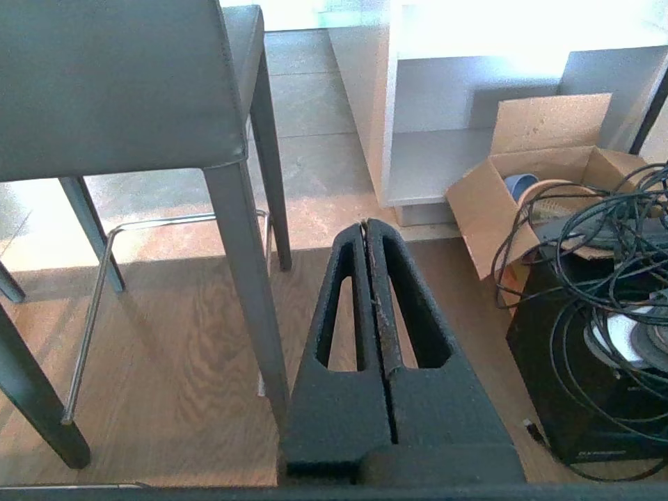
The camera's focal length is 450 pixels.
Question: Report the depth value at pixel x=25, y=243.
Answer: 1130 millimeters or so.

Question: depth from camera for the cardboard box seen at x=531, y=180
Answer: Somewhere near 944 millimeters.

Question: camera to pixel x=185, y=21 distance pls
Answer: Maybe 322 millimeters.

